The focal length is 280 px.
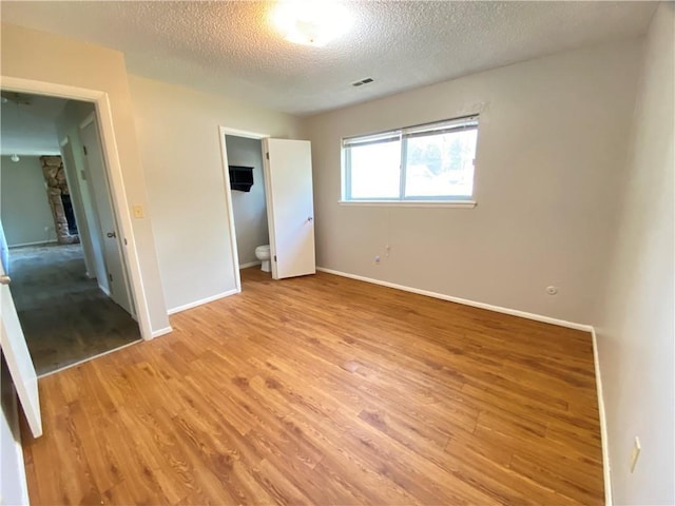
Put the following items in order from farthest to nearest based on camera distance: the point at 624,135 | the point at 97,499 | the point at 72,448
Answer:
the point at 624,135
the point at 72,448
the point at 97,499

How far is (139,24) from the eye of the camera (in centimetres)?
175

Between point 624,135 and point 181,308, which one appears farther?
point 181,308

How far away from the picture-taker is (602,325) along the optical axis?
79.1 inches

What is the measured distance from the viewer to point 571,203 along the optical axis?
2.36 metres

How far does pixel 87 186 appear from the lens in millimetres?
3260

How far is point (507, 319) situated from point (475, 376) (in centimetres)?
106

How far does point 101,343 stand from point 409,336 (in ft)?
8.97

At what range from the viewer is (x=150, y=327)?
251 cm

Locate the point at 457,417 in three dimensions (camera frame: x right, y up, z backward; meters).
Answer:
(0.69, -0.95, -1.60)

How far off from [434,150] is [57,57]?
10.5 feet

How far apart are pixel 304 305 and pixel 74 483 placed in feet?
7.00

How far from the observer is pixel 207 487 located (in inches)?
49.5

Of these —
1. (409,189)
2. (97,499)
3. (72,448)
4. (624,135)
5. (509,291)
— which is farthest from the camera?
(409,189)

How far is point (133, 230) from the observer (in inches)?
91.5

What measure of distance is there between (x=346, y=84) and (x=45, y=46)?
2.27 m

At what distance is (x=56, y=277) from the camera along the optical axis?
4375 mm

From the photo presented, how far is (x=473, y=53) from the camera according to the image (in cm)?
220

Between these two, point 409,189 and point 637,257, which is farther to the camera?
point 409,189

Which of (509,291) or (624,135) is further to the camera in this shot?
(509,291)

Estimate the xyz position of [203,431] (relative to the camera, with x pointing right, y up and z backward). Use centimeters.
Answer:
(-75, -100, -155)

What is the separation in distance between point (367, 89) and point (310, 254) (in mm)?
2305

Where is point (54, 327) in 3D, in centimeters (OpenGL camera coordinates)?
(-280, -73, -274)
